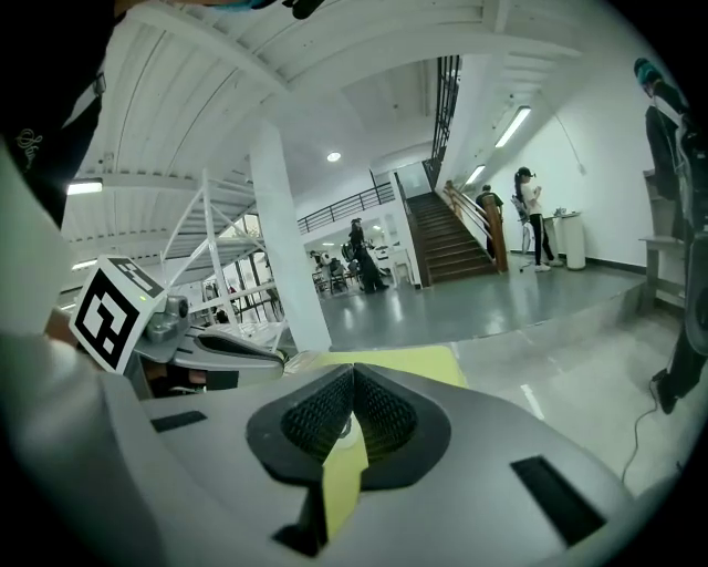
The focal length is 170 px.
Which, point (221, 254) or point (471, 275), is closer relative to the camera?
point (221, 254)

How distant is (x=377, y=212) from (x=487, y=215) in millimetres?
4510

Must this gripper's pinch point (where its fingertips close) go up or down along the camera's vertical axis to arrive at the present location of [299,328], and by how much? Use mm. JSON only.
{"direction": "down", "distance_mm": 358}

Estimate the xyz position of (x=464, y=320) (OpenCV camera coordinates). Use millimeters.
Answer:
(1021, 371, 1350)

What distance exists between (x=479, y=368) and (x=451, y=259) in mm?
2518

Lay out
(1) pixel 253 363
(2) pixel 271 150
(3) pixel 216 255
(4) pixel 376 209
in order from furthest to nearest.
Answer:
1. (4) pixel 376 209
2. (2) pixel 271 150
3. (3) pixel 216 255
4. (1) pixel 253 363

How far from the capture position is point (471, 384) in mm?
794

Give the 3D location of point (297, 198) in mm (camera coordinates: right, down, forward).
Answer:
(-2829, -4117, 7714)

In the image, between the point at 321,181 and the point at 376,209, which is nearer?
the point at 376,209

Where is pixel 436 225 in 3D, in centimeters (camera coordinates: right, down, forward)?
(215.1, -141.9, 393.6)

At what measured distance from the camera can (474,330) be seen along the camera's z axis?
3.760 ft

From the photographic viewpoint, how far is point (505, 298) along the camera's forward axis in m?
1.416

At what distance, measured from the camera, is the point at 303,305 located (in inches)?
54.42

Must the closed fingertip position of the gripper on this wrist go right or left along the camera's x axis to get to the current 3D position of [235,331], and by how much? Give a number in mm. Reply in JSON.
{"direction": "left", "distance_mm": 807}

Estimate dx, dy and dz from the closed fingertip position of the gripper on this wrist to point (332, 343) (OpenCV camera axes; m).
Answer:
(-0.215, 0.631, 1.616)

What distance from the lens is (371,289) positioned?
3649mm

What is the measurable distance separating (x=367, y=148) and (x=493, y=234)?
592.0cm

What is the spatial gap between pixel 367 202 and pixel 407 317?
20.002 feet

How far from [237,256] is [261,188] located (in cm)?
87.4

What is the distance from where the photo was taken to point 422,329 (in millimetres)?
1474

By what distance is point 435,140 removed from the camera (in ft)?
12.177

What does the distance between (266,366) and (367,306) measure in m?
2.665

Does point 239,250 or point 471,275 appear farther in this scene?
point 471,275

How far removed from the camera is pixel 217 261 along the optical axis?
94.8 centimetres

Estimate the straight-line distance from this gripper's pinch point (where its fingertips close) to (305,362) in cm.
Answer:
57.4

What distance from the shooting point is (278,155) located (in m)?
1.315

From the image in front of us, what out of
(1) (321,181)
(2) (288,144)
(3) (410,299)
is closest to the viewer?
(3) (410,299)
